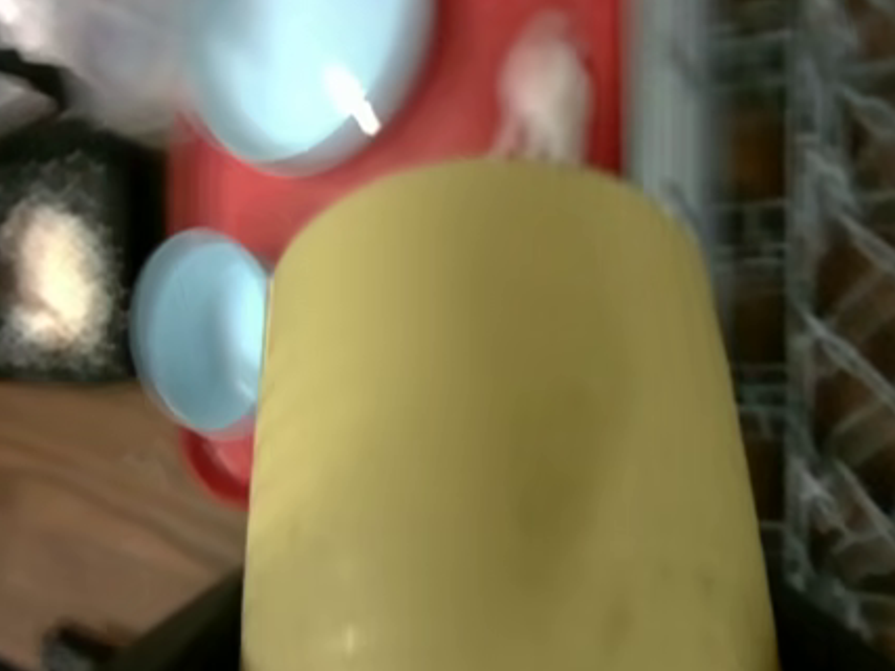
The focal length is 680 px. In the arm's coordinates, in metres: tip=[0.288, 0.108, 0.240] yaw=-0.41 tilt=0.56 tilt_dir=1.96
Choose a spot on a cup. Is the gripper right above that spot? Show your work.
Cup: at (499, 437)
Going straight down, the gripper lands at: (501, 600)
Error right in the picture ≈ 0.009 m
Error up in the picture ≈ 0.027 m
Picture right, in the arm's axes = (cos(yaw), sin(yaw)) = (cos(-0.41), sin(-0.41)) = (0.917, -0.399)
Picture up, in the arm's axes = (-sin(yaw), cos(yaw)) = (0.399, 0.917)
Move = error right × picture right + error up × picture up = 0.009 × (0.917, -0.399) + 0.027 × (0.399, 0.917) = (0.019, 0.021) m
Goal = tip + move = (0.288, 0.108) + (0.019, 0.021) = (0.307, 0.129) m
Distance to move = √(0.019² + 0.021²) = 0.028 m
Lined up (within 0.02 m)? 0.028 ≥ 0.02, so no
